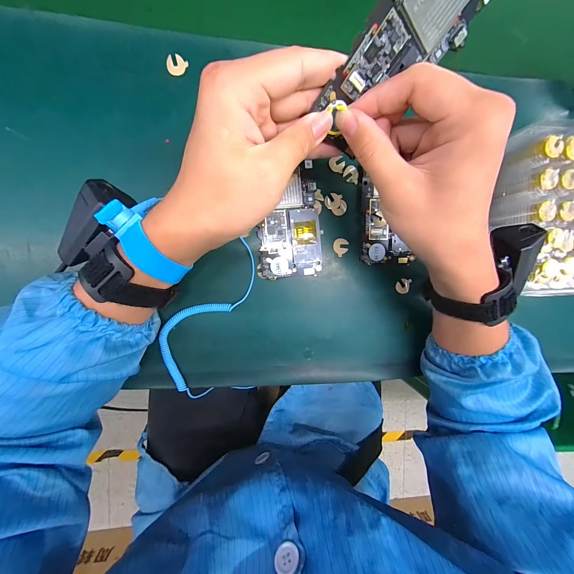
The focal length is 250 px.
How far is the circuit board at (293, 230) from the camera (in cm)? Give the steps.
Edges: (299, 166), (307, 275)
Actual size ≈ 11.8 cm
Size in the image = √((307 - 299)² + (275 - 166)²) = 109 px
Distance from the camera = focal length · actual size / size in the image = 250 · 11.8 / 109 = 27.1 cm
